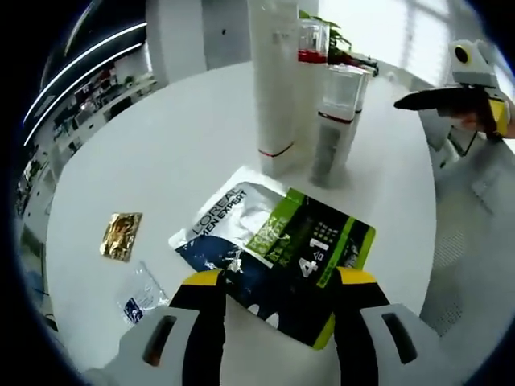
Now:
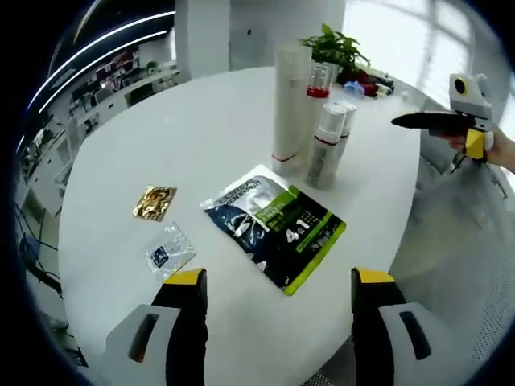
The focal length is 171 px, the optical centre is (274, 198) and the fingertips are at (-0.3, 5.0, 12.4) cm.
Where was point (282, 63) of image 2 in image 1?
[259, 15]
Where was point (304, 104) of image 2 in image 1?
[296, 71]
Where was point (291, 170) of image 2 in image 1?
[288, 168]
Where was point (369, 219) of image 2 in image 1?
[398, 218]
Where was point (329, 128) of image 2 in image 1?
[340, 98]
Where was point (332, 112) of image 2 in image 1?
[344, 73]
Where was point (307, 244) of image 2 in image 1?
[331, 274]
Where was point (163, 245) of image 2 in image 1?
[134, 295]
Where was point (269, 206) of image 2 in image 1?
[265, 227]
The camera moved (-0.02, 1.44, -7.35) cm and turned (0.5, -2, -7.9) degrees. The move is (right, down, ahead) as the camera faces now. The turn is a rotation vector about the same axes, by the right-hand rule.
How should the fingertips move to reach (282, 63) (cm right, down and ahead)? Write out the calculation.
Match in image 1: (259, 15)
Lens distortion: too large to triangulate
Estimated depth: about 13.1 cm
Right of the camera: about 0.9 cm
Down from the camera: about -13.4 cm
From the fingertips = (right, down, depth) - fingertips = (0.9, -13.4, 13.1) - (-0.3, 5.0, 12.4) = (1.2, -18.4, 0.7) cm
Between the fingers? no
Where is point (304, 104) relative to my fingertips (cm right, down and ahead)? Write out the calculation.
Match in image 1: (296, 71)
Lens distortion: too large to triangulate
Estimated depth: about 18.9 cm
Right of the camera: about 3.8 cm
Down from the camera: about -11.8 cm
From the fingertips = (right, down, depth) - fingertips = (3.8, -11.8, 18.9) - (-0.3, 5.0, 12.4) = (4.1, -16.8, 6.5) cm
Between the fingers? no
